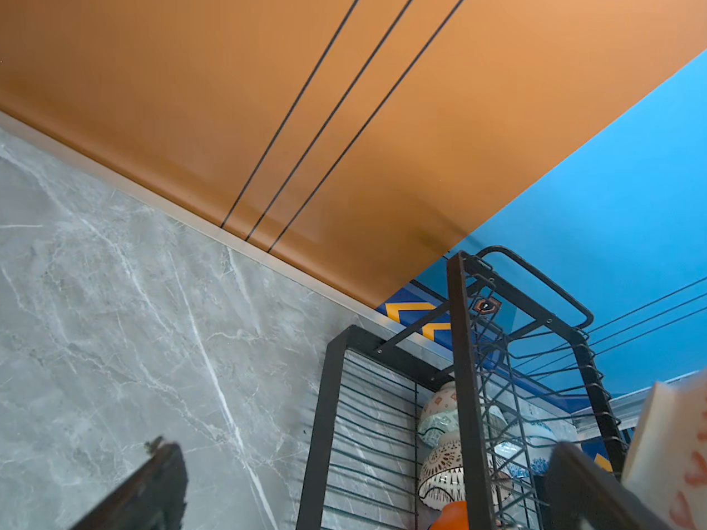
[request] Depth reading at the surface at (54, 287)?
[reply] about 37.0 centimeters
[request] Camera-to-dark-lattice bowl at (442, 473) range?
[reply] about 43.9 centimeters
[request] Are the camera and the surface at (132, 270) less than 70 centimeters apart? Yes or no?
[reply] yes
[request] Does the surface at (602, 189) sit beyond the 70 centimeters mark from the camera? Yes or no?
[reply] no
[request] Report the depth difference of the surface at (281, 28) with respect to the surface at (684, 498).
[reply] about 21.7 centimeters
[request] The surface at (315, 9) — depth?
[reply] about 33.5 centimeters
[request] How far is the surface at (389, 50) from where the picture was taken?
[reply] about 35.3 centimeters
